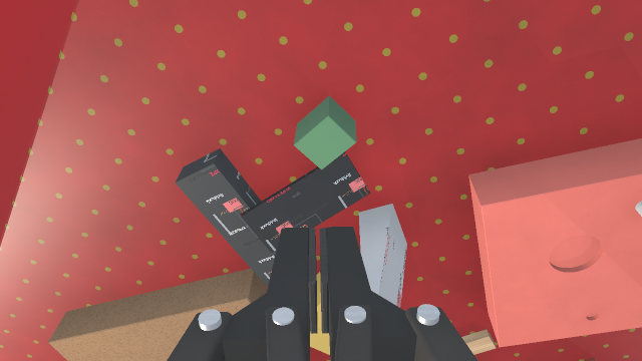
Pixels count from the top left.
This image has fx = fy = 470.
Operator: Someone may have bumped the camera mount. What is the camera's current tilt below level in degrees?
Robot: 55
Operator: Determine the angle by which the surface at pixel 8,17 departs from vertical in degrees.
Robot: 0
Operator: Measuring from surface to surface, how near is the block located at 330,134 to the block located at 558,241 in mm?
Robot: 94
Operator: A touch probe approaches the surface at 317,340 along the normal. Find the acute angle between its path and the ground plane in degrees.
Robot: 90
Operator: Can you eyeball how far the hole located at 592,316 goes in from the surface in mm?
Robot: 3
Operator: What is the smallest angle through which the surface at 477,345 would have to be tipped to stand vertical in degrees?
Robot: 89
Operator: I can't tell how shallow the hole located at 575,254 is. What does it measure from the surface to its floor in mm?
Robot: 5
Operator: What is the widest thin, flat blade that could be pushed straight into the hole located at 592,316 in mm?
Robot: 10
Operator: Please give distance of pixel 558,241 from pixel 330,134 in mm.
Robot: 178
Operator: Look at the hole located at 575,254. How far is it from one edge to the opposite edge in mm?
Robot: 36
